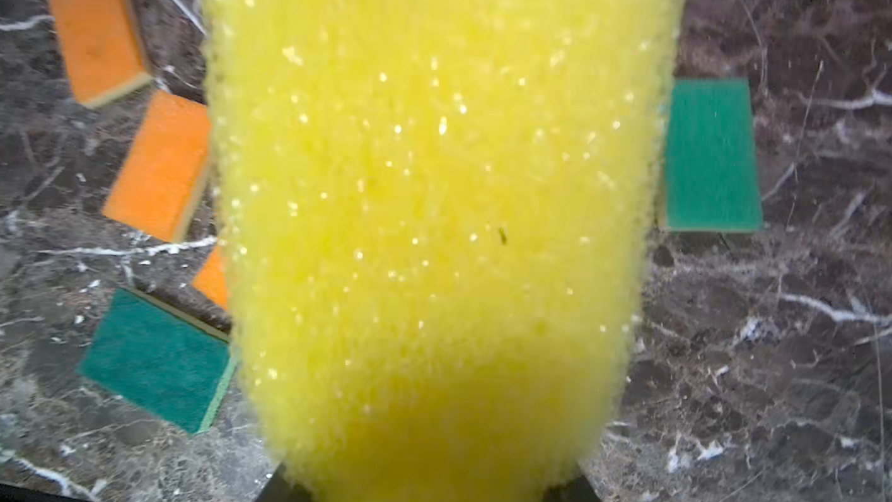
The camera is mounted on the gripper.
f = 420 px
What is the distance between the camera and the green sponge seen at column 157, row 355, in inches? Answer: ~13.6 inches.
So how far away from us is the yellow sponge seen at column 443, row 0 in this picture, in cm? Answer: ~5.4 centimeters.
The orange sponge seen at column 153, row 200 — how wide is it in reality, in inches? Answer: ~2.9 inches.
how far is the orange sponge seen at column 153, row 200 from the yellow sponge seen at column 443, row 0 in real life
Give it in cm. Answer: ~39.6 centimeters.
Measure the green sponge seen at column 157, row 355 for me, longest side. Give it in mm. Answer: ~121 millimeters.
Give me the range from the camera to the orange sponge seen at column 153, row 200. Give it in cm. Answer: ~37.0 centimeters.
